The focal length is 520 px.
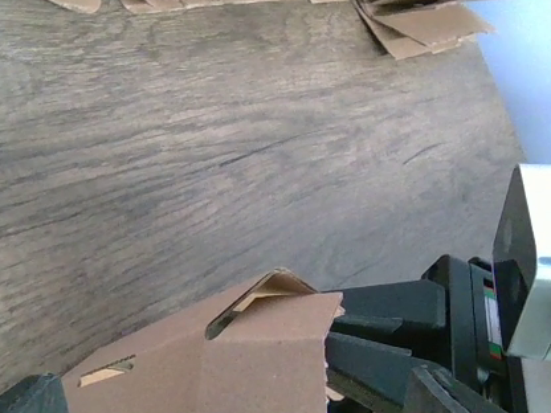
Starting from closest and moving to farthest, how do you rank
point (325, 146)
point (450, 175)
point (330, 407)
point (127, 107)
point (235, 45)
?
point (330, 407) < point (127, 107) < point (235, 45) < point (325, 146) < point (450, 175)

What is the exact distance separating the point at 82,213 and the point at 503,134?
1.612 ft

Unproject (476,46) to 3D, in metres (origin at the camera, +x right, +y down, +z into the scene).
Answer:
(0.224, -0.179, 0.601)

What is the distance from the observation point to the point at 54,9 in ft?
0.879

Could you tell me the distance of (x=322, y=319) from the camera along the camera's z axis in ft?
0.461

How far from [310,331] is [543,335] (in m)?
0.059

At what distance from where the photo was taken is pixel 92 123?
0.869ft

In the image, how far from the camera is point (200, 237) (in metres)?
0.292

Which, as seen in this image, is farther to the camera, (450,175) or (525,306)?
(450,175)

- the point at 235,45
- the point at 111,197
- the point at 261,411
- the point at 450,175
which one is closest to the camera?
the point at 261,411

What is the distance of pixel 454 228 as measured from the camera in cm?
47.3

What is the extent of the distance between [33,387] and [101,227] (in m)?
0.178

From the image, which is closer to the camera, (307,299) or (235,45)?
(307,299)

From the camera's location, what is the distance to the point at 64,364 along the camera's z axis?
0.739ft

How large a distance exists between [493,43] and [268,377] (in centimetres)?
63.0

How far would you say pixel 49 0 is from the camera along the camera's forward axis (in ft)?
0.861

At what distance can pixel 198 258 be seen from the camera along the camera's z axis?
28.7 cm

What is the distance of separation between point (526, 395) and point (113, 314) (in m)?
0.176

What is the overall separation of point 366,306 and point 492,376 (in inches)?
1.77

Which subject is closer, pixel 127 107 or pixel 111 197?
pixel 111 197

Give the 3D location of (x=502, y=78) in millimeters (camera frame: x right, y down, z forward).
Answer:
(274, -155, 652)

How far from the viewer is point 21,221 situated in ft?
0.751

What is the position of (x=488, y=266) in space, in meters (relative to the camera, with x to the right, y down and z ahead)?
(0.081, 0.023, 0.204)
